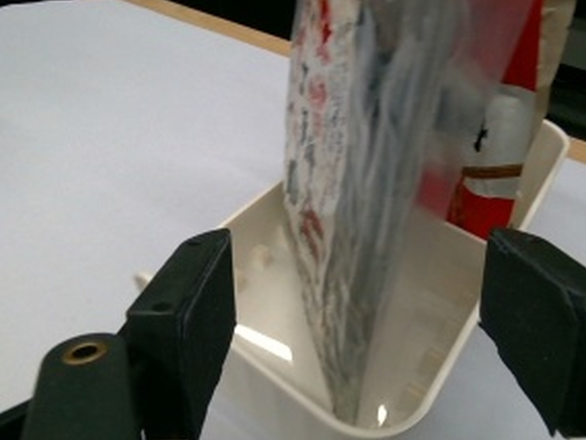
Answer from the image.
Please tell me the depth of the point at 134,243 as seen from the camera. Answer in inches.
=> about 12.5 in
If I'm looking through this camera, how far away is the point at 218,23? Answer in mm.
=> about 638 mm
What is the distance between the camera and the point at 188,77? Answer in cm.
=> about 49.5 cm
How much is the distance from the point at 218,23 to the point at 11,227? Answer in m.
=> about 0.429 m
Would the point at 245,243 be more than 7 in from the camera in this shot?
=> yep
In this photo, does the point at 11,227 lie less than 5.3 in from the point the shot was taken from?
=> nope
